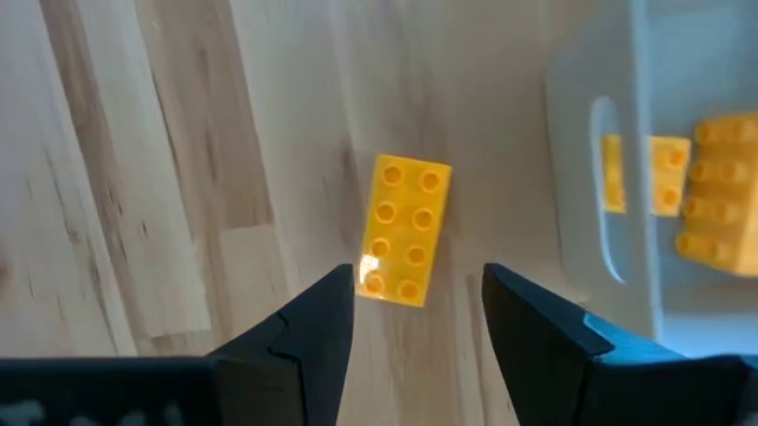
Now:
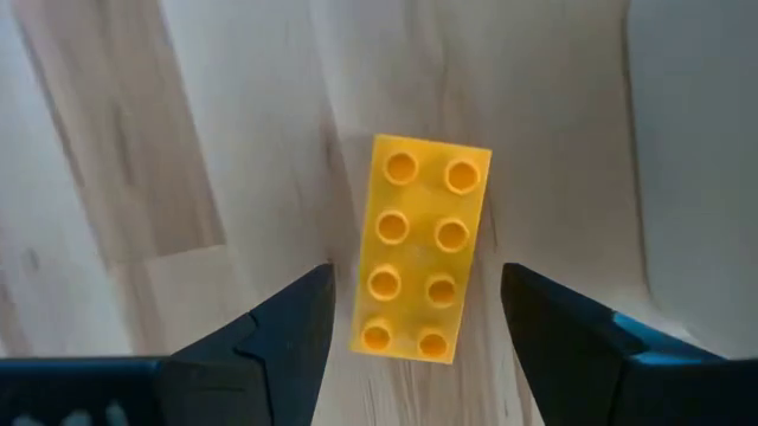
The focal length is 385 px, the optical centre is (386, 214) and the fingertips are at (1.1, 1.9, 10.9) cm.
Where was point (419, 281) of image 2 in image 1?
[402, 248]
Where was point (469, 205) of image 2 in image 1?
[435, 200]
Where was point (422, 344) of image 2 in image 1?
[402, 290]
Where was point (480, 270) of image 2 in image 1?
[444, 244]
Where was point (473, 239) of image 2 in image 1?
[437, 222]
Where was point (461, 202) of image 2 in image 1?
[430, 198]
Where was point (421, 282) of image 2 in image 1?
[403, 249]
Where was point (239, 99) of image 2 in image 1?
[289, 126]
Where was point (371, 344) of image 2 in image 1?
[369, 289]
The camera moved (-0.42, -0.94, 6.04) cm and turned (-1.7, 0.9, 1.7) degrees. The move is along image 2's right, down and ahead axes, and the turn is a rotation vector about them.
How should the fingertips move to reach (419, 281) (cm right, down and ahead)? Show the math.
In image 1: (402, 248)
Lens distortion: small
With the camera's turn undone = (402, 248) rotated by (1.7, -0.9, -1.7) degrees = (397, 236)
Disparity in y = 236 − 281 = -45 px
Pixels from centre = 236 − 214 = 22 px
Depth = (focal length × move down − pixels from centre × move ahead) ÷ disparity = (385 × (-0.94) − 22 × 6.04) ÷ (-45) = (-361.9 − 132.88) ÷ (-45) = -494.78 ÷ (-45) = 11.0 cm
Right of the camera = (x − centre x) × depth ÷ focal length = (419 − 386) × 11.0 ÷ 385 = 0.9 cm
Down from the camera = (y − centre y) × depth ÷ focal length = (281 − 214) × 11.0 ÷ 385 = 1.9 cm
Offset = (right, down, depth) − fingertips = (0.9, 1.9, 11.0) − (1.1, 1.9, 10.9) = (-0.2, 0.0, 0.1) cm
Would the fingertips close on that exact spot? yes
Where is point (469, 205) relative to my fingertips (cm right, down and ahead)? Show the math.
In image 1: (435, 200)
Lens distortion: small
With the camera's turn undone = (435, 200) rotated by (1.7, -0.9, -1.7) degrees = (428, 187)
Disparity in x = 428 − 469 = -41 px
Pixels from centre = 428 − 386 = 42 px
Depth = (focal length × move right − pixels from centre × move ahead) ÷ disparity = (385 × (-0.42) − 42 × 6.04) ÷ (-41) = (-161.7 − 253.68) ÷ (-41) = -415.38 ÷ (-41) = 10.1 cm
Right of the camera = (x − centre x) × depth ÷ focal length = (469 − 386) × 10.1 ÷ 385 = 2.2 cm
Down from the camera = (y − centre y) × depth ÷ focal length = (205 − 214) × 10.1 ÷ 385 = -0.2 cm
Offset = (right, down, depth) − fingertips = (2.2, -0.2, 10.1) − (1.1, 1.9, 10.9) = (1.1, -2.1, -0.8) cm
Would the fingertips close on that exact spot? no
